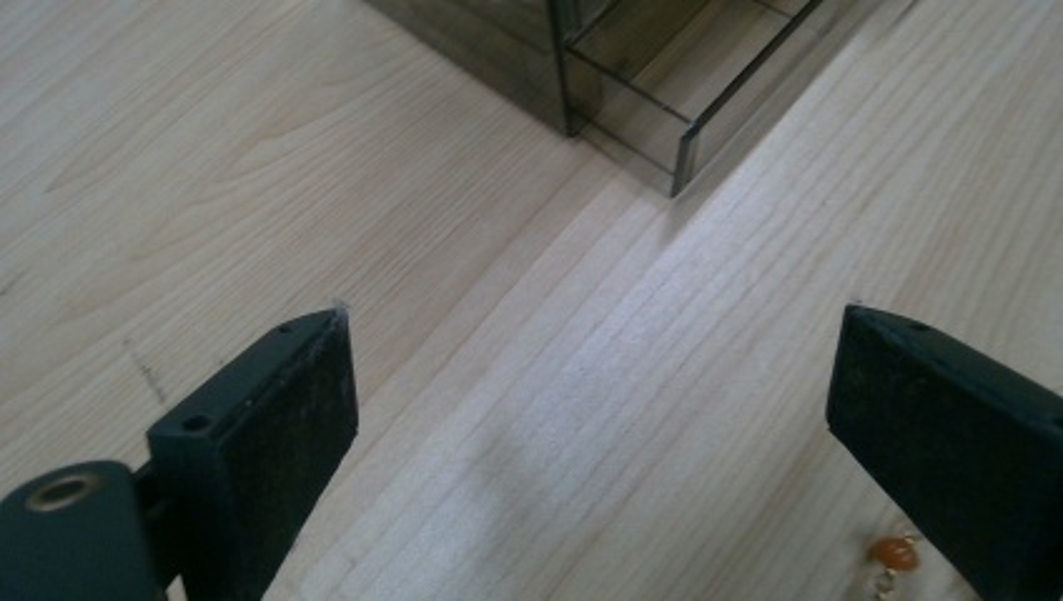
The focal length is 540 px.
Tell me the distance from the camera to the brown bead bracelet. The brown bead bracelet sits about 12.5 centimetres away.
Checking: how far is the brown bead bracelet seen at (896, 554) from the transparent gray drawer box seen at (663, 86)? Roughly 14.9 centimetres in a straight line.
